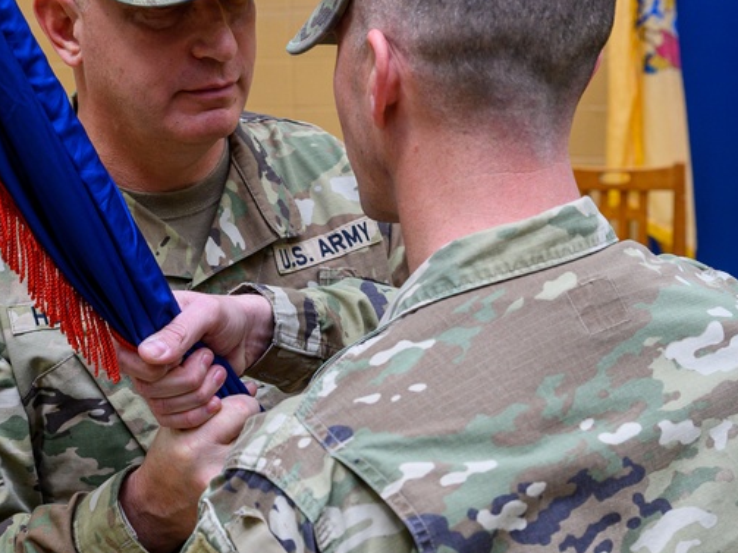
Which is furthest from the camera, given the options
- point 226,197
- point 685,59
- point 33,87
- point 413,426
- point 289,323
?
point 685,59

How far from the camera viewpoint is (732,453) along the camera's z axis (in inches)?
36.6

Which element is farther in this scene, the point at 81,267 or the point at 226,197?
the point at 226,197

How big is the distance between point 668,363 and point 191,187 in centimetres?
75

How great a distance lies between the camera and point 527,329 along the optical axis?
2.99 feet

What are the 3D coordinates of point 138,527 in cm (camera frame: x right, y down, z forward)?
(-21, 23, 115)

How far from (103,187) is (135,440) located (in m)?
0.40

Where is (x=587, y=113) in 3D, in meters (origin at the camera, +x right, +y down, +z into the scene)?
(0.81, -0.61, 4.83)

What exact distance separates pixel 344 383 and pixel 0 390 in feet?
1.95

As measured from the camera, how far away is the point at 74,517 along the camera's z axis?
120 centimetres

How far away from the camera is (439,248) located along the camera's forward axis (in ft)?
3.19

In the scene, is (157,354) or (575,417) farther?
(157,354)

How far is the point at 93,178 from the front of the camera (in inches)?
43.0

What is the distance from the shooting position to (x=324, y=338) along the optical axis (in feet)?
4.29

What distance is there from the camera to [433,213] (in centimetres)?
98

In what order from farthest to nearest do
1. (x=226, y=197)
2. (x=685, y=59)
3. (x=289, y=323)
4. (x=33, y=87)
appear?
(x=685, y=59)
(x=226, y=197)
(x=289, y=323)
(x=33, y=87)

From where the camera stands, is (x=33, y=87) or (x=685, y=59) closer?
(x=33, y=87)

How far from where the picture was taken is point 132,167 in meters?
1.50

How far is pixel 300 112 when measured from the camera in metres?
5.17

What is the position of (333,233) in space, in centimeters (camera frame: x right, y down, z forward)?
(-4, -5, 159)

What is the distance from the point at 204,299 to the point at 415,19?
1.21ft

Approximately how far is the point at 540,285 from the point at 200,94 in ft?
2.05

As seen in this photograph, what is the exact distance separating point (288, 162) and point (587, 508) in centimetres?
85
